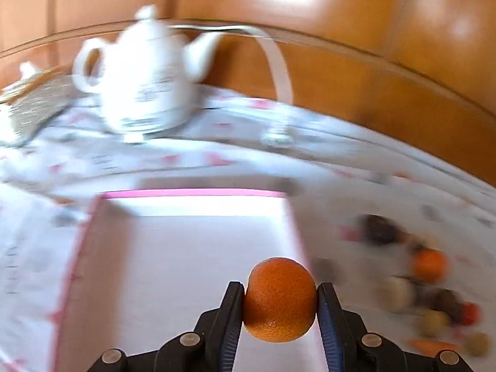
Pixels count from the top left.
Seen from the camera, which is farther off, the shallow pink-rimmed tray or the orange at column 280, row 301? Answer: the shallow pink-rimmed tray
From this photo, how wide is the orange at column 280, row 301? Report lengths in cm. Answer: 3.0 centimetres
